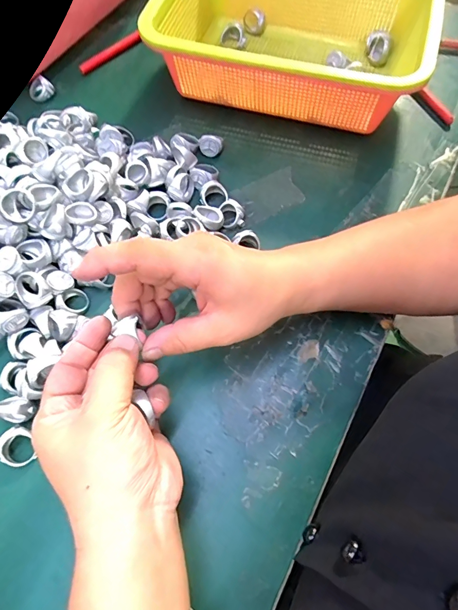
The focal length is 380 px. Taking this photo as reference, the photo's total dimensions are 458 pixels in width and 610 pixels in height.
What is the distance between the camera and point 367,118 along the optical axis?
360mm

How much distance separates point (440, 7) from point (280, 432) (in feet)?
1.262

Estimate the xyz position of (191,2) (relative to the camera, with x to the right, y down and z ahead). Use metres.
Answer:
(-0.040, -0.323, 0.407)

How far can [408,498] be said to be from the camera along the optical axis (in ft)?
0.551

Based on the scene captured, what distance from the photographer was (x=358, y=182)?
1.208 ft

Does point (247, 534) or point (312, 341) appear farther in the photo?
point (312, 341)

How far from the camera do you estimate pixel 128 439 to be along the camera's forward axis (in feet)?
0.619

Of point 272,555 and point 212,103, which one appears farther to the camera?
point 212,103

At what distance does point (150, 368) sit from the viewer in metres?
0.230

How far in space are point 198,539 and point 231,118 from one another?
15.12 inches

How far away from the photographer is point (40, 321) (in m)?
0.286

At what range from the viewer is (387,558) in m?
0.153

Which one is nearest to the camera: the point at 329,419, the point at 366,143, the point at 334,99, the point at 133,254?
the point at 133,254

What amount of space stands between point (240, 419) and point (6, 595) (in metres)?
0.176

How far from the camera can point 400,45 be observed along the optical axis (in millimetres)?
393

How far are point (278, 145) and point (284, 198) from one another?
0.221ft

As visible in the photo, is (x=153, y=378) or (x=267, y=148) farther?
(x=267, y=148)

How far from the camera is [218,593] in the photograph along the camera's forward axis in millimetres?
231

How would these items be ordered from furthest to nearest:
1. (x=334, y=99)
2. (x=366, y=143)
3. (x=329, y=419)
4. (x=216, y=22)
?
(x=216, y=22)
(x=366, y=143)
(x=334, y=99)
(x=329, y=419)

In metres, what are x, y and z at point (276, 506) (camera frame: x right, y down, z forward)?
(0.031, 0.133, 0.251)

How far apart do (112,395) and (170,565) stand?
8.8cm

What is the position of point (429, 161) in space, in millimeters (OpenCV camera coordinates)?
(199, -142, 378)

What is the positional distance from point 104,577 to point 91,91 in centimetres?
46.0
